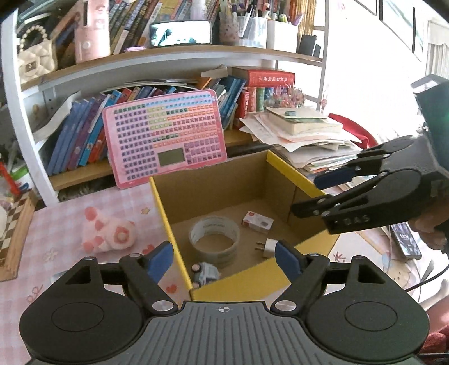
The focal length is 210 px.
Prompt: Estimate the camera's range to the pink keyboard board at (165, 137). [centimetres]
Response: 52 cm

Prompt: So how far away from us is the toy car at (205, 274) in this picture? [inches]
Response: 11 in

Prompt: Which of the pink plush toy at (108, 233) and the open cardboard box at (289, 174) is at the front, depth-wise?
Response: The pink plush toy

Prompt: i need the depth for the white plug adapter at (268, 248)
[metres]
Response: 0.33 m

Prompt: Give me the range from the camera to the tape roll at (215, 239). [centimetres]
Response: 38 cm

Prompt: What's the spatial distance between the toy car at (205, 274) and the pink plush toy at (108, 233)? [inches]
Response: 7 in

